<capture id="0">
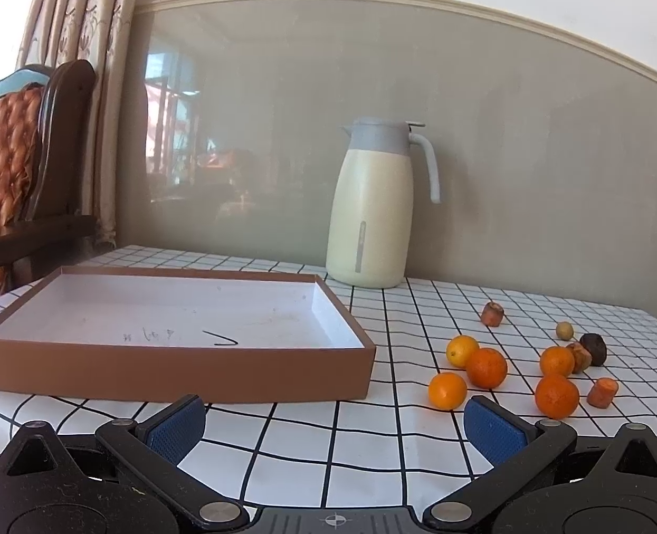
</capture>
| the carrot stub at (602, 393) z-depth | 297 millimeters. |
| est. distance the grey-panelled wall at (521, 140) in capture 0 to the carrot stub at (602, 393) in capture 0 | 539 millimeters. |
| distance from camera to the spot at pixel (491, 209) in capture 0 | 710 millimeters. |
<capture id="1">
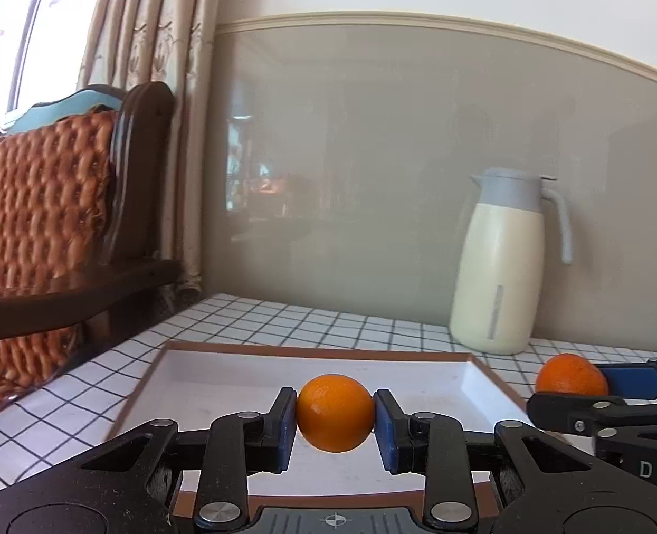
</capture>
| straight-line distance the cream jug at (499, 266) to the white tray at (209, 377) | 402 millimeters. |
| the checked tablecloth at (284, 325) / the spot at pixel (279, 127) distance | 367 millimeters. |
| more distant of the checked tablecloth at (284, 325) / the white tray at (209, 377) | The checked tablecloth. |
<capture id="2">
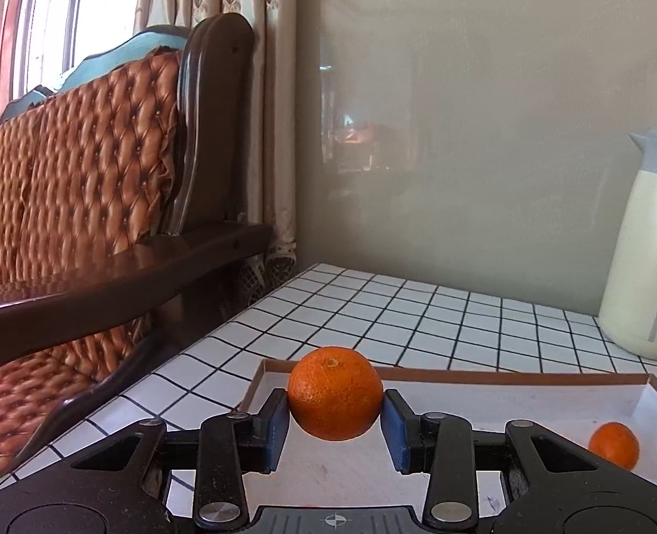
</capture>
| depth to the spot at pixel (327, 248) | 658 millimeters. |
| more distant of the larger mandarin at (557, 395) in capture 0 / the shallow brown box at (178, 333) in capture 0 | The shallow brown box. |
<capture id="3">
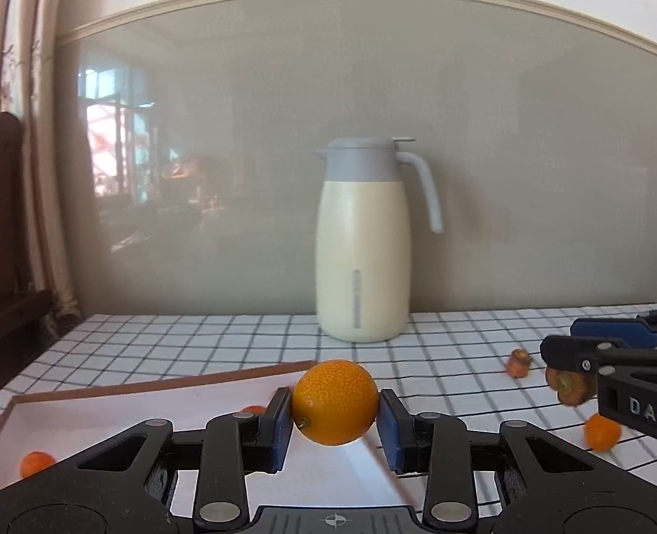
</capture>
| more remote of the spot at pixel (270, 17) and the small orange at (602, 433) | The spot at pixel (270, 17). |
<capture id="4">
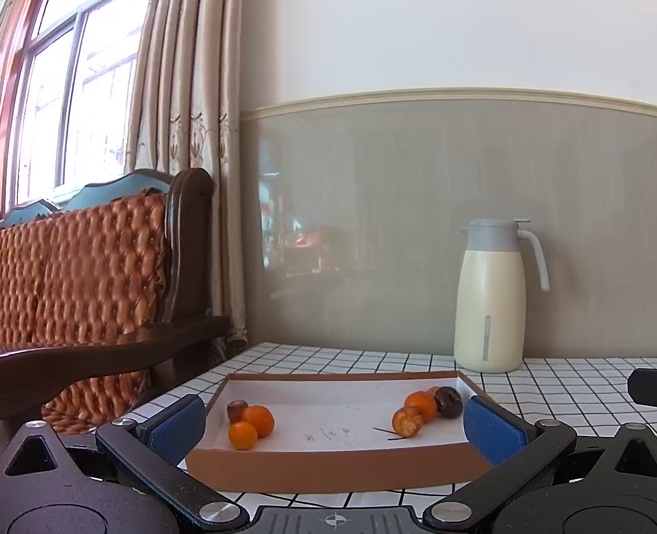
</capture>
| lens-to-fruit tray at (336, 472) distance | 315 millimeters. |
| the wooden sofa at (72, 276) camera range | 844 millimeters. |
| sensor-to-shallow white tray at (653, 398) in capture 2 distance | 232 millimeters. |
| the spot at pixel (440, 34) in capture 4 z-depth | 780 millimeters. |
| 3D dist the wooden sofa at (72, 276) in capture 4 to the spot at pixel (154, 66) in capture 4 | 585 millimeters. |
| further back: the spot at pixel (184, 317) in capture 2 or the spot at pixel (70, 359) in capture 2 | The spot at pixel (70, 359) in capture 2. |
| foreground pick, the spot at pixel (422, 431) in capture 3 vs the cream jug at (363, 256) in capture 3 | The spot at pixel (422, 431) in capture 3. |
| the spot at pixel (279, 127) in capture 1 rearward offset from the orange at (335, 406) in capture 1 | 575 millimeters. |
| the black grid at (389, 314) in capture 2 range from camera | 458 millimeters. |
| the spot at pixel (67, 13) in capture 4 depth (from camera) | 1279 millimeters. |
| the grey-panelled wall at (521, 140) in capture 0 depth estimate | 676 millimeters. |
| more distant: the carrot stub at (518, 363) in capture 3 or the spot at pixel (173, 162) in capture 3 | The spot at pixel (173, 162) in capture 3. |
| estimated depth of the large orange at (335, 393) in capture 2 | 131 millimeters. |
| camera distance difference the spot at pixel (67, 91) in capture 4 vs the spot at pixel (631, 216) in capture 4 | 619 millimeters. |
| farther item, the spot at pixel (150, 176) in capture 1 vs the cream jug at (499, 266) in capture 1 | The spot at pixel (150, 176) in capture 1. |
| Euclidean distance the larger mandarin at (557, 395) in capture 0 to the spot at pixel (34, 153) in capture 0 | 879 millimeters. |
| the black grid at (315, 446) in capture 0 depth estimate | 242 millimeters. |
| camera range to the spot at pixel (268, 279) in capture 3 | 655 millimeters. |
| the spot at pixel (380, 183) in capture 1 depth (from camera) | 680 millimeters. |
